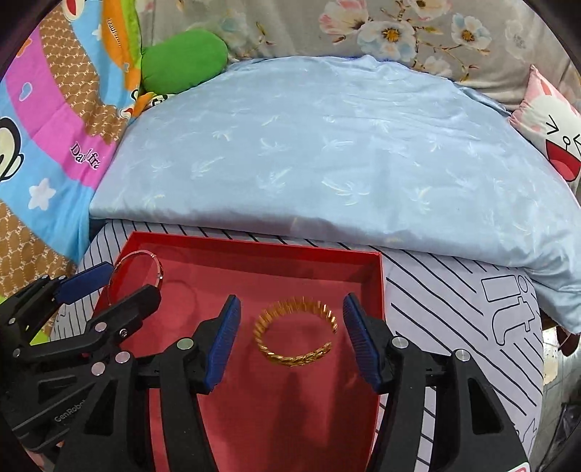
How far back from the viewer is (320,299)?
189 millimetres

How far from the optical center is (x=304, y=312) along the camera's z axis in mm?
183

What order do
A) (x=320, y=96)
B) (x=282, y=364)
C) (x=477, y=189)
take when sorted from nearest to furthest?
(x=282, y=364) < (x=477, y=189) < (x=320, y=96)

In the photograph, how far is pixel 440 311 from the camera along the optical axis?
0.551 feet

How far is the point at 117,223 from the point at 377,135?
418 millimetres

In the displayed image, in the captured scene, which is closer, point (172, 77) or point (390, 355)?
point (390, 355)

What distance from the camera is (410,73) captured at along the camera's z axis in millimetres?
526

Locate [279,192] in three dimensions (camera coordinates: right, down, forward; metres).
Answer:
(-0.013, -0.053, 0.226)

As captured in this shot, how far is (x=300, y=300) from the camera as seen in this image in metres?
0.185

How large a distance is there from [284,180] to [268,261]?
9.6 centimetres

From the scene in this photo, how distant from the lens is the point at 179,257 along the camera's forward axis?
0.697ft

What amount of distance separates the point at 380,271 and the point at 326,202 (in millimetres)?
93

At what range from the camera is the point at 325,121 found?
314mm

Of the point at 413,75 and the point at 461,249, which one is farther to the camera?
the point at 413,75

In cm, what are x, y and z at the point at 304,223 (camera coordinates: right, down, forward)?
(1.2, -1.9, 20.4)

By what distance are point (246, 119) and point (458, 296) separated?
397 mm

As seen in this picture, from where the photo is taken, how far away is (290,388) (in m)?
0.147

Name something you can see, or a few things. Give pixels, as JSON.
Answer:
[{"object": "red tray", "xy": [254, 241]}, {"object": "ribbed gold bracelet", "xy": [296, 332]}]
